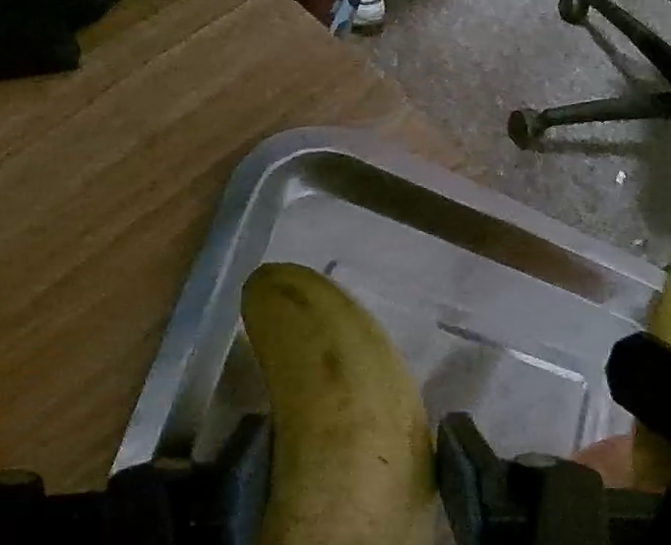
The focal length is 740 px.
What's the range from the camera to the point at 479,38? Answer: 132.9 centimetres
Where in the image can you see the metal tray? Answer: 201,303
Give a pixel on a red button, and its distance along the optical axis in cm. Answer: I can't spot any red button.
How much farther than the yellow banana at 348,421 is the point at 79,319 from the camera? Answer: 9.1 centimetres
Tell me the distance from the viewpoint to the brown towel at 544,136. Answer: I can't tell, because I don't see any brown towel.
